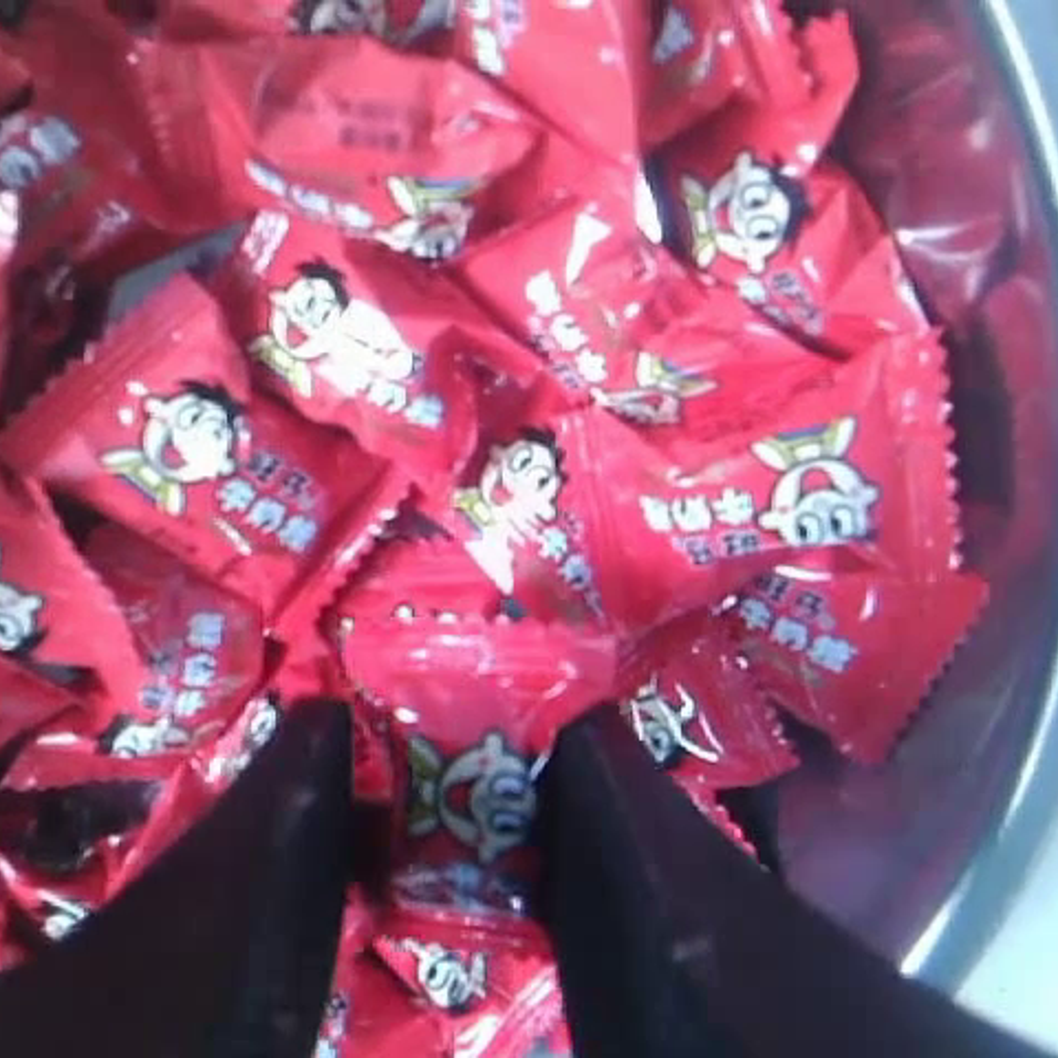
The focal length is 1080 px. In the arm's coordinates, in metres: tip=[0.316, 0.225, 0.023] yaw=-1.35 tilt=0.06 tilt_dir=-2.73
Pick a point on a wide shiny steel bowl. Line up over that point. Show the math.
Wide shiny steel bowl: at (981, 144)
Where the gripper would land: (452, 771)
Error right in the image ≈ 0.051 m
Error up in the image ≈ 0.066 m
Image right, in the arm's axes = (cos(yaw), sin(yaw)) = (cos(-1.35), sin(-1.35)) = (0.219, -0.976)
Image up, in the arm's axes = (-sin(yaw), cos(yaw)) = (0.976, 0.219)
Move = error right × image right + error up × image up = 0.051 × (0.219, -0.976) + 0.066 × (0.976, 0.219) = (0.076, -0.035) m
Goal = tip + move = (0.316, 0.225) + (0.076, -0.035) = (0.392, 0.190) m
Distance to move = √(0.076² + (-0.035)²) = 0.084 m
Lined up already (within 0.02 m)? 0.084 ≥ 0.02, so no
